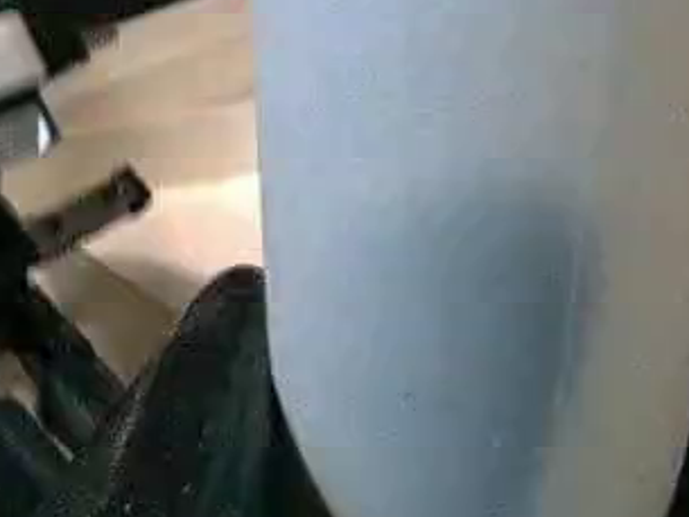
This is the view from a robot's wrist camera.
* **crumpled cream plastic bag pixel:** crumpled cream plastic bag not found
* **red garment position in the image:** not in the image
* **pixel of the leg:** (511, 141)
